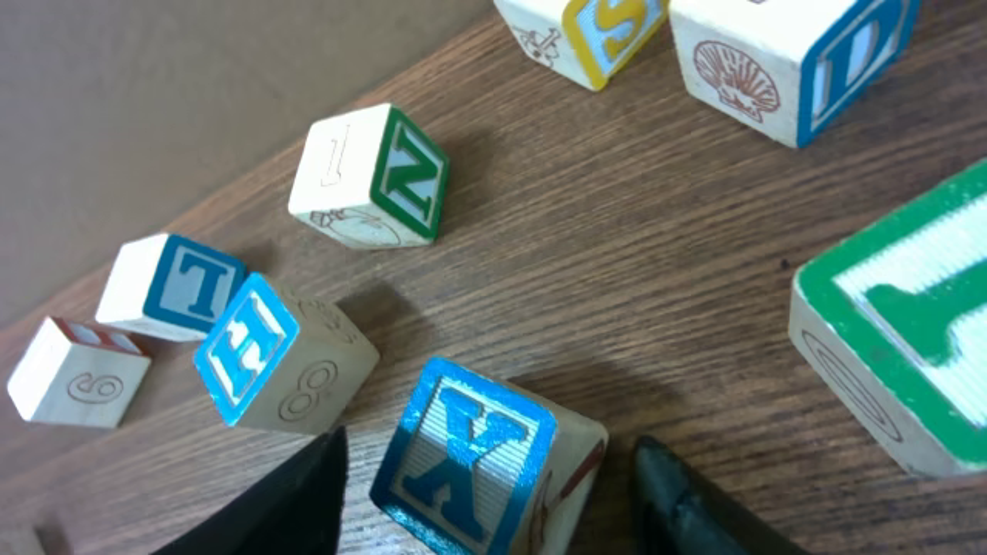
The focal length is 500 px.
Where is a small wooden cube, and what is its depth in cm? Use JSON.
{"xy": [485, 478], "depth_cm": 8.3}
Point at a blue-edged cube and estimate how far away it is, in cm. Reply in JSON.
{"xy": [286, 356], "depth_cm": 11.8}
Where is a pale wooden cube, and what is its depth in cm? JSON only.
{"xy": [782, 59], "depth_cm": 8.6}
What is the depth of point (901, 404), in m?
0.061
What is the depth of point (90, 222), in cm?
23.3
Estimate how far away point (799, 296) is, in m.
0.072
